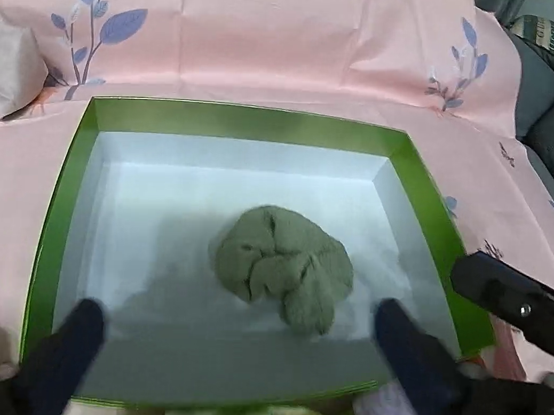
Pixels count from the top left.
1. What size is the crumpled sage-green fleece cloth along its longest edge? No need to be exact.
4 inches.
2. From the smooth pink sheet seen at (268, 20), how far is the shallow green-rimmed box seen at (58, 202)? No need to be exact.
13 inches.
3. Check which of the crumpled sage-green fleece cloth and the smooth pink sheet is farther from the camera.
The smooth pink sheet.
